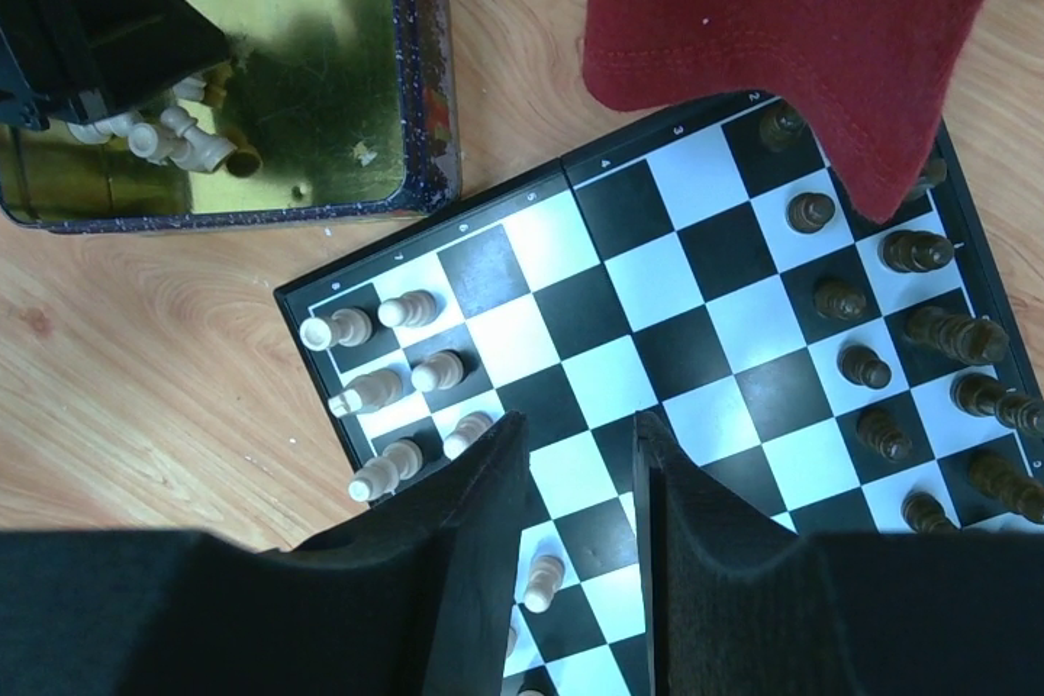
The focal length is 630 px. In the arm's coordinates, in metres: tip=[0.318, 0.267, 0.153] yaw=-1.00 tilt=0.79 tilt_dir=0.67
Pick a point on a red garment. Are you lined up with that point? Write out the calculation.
Red garment: at (780, 74)
Where the gripper would land if lowered vertically: (618, 368)
Offset right in the image ≈ 0.044 m
Offset up in the image ≈ 0.080 m
Image right, in the arm's axes = (cos(yaw), sin(yaw)) = (cos(-1.00), sin(-1.00)) = (0.540, -0.841)
Image up, in the arm's axes = (-sin(yaw), cos(yaw)) = (0.841, 0.540)
Move = offset right × image right + offset up × image up = 0.044 × (0.540, -0.841) + 0.080 × (0.841, 0.540) = (0.091, 0.006) m
New position = tip + move = (0.318, 0.267) + (0.091, 0.006) = (0.409, 0.273) m
Length of the move = √(0.091² + 0.006²) = 0.091 m
Lined up (within 0.02 m)? 0.091 ≥ 0.02, so no
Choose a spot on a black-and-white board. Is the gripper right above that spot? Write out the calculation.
Black-and-white board: at (677, 277)
Where the gripper would land if lowered vertically: (618, 368)
Offset right in the image ≈ 0.025 m
Offset up in the image ≈ 0.039 m
Image right, in the arm's axes = (cos(yaw), sin(yaw)) = (cos(-1.00), sin(-1.00)) = (0.540, -0.841)
Image up, in the arm's axes = (-sin(yaw), cos(yaw)) = (0.841, 0.540)
Move = offset right × image right + offset up × image up = 0.025 × (0.540, -0.841) + 0.039 × (0.841, 0.540) = (0.046, 0.000) m
New position = tip + move = (0.318, 0.267) + (0.046, 0.000) = (0.364, 0.267) m
Length of the move = √(0.046² + 0.000²) = 0.046 m
Lined up (within 0.02 m)? 0.046 ≥ 0.02, so no
